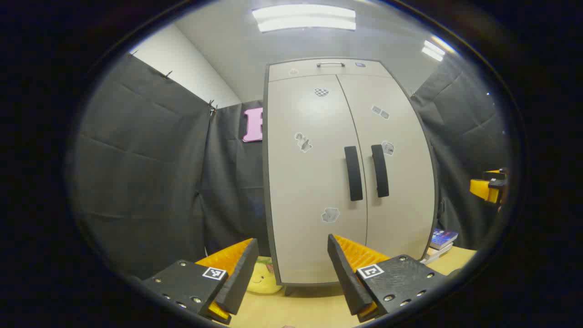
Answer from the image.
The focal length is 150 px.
Give the depth of pixel 307,209 relative to the camera. Reply in plain English.
Answer: Estimated at 30.4 cm.
Pixel 276,89 is how far from the camera? Reply in plain English.
Answer: Somewhere near 37.7 cm.
Work out which of pixel 379,162 and pixel 241,168 is closer to the camera. Reply in plain English.
Answer: It looks like pixel 379,162 is nearer.
Please tell me the depth of pixel 283,251 as seen from the camera. Reply in plain English.
Answer: About 29.8 cm from the camera.
Where along the depth axis is pixel 297,258, counting from the camera? Reply in plain English.
Answer: Its depth is about 28.6 cm.
From this vantage point, how far off is pixel 292,189? Reply in plain English.
Answer: The depth is 31.9 cm.
